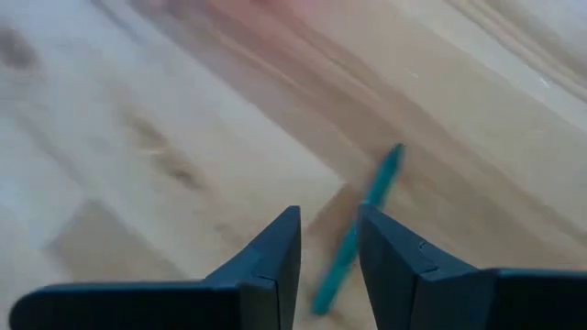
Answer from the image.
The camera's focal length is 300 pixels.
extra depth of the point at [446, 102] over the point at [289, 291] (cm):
7.5
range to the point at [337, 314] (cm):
14.2
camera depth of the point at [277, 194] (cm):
15.5
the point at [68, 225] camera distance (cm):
17.0
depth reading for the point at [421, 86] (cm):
15.2
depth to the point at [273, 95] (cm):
16.3
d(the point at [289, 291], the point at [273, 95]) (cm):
11.4
